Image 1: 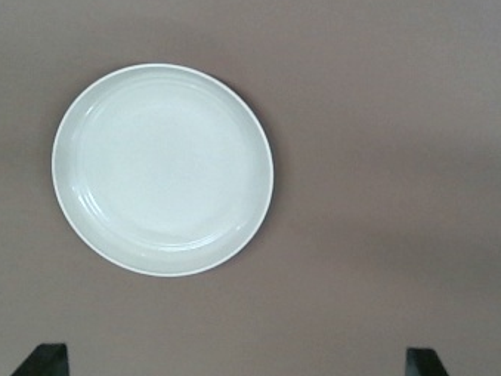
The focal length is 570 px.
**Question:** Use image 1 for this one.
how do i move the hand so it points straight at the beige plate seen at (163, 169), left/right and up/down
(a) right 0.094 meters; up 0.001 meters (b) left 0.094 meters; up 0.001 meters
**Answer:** (b) left 0.094 meters; up 0.001 meters

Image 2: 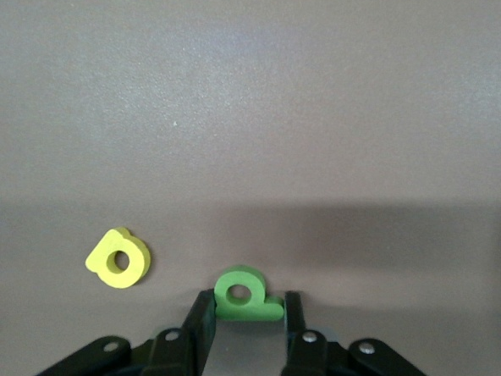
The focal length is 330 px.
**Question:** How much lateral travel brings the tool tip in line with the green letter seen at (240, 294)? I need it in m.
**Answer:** left 0.005 meters

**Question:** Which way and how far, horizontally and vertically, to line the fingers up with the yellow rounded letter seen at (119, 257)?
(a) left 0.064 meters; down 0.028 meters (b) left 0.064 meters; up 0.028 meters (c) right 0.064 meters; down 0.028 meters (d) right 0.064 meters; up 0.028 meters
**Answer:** (b) left 0.064 meters; up 0.028 meters

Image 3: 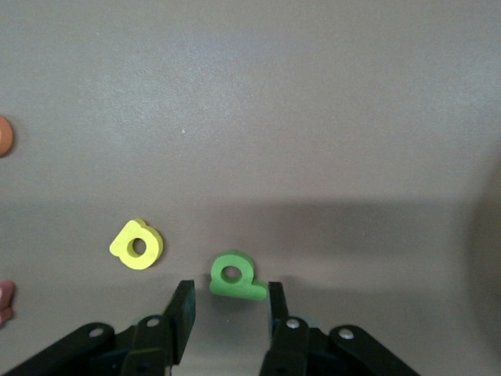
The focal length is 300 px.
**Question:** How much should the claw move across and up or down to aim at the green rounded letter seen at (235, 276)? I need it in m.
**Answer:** right 0.001 meters; up 0.008 meters

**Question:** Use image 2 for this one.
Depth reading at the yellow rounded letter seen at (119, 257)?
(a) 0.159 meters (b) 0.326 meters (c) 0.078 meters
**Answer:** (a) 0.159 meters

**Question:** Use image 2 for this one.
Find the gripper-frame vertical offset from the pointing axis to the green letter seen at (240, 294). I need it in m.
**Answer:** up 0.011 meters

